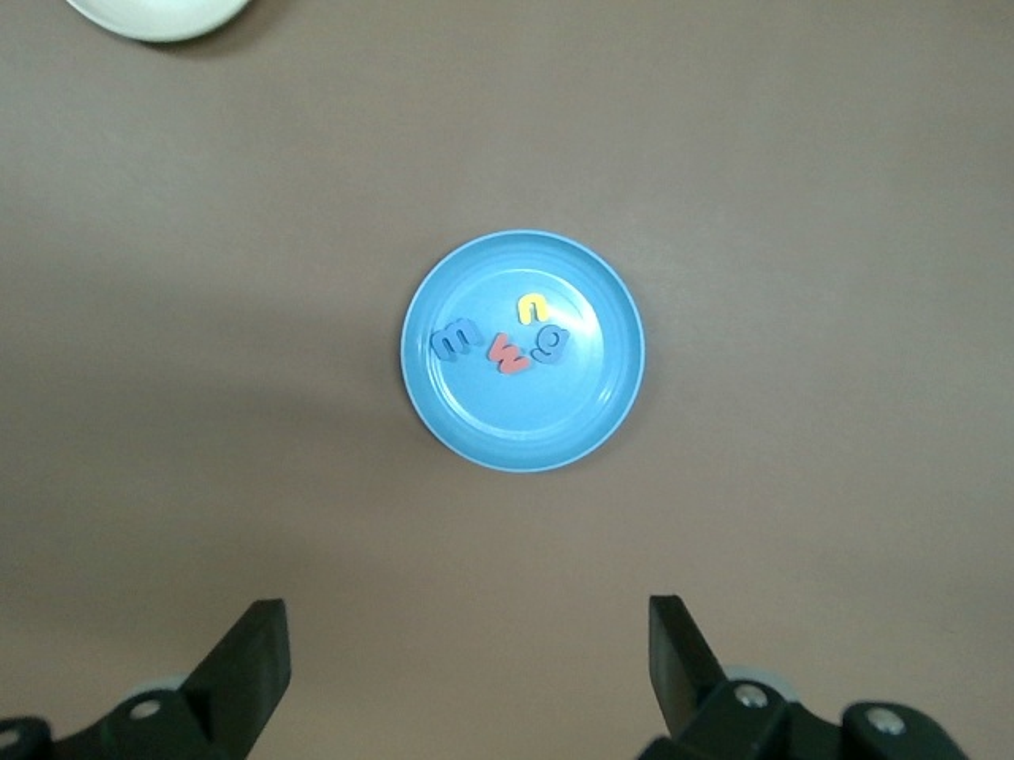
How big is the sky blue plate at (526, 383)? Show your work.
Real span ≈ 19.7 cm
Edge pixels: (401, 350), (644, 350)
Span in the image = 644 − 401 = 243 px
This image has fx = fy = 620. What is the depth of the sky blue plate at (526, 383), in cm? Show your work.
Depth = focal length × real span ÷ span in the image = 620 × 19.7 ÷ 243 = 50.3 cm
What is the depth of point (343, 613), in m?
0.550
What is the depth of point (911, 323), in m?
0.511
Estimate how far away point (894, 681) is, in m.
0.548
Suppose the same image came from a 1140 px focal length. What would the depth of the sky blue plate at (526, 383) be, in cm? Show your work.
Depth = focal length × real span ÷ span in the image = 1140 × 19.7 ÷ 243 = 92.4 cm
